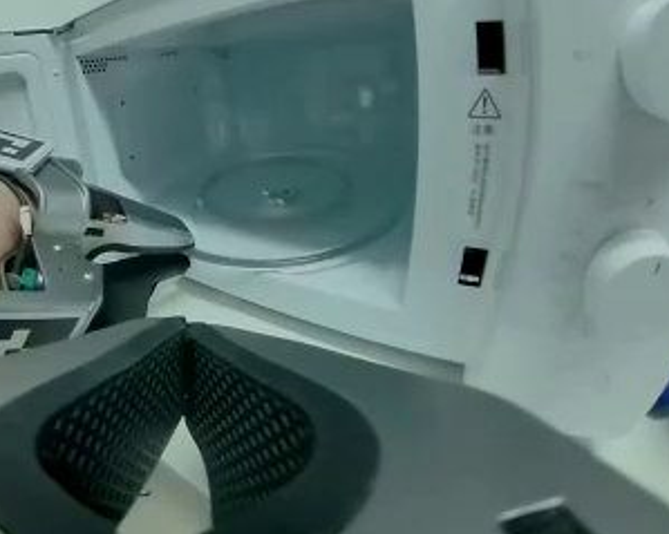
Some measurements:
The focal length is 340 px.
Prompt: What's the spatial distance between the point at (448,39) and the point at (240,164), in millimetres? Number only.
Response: 382

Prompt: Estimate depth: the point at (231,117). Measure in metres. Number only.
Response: 0.454

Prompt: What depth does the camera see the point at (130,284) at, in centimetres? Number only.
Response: 19.7

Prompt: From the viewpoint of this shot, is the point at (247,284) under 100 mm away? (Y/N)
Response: N

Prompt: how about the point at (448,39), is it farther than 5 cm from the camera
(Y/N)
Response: Y

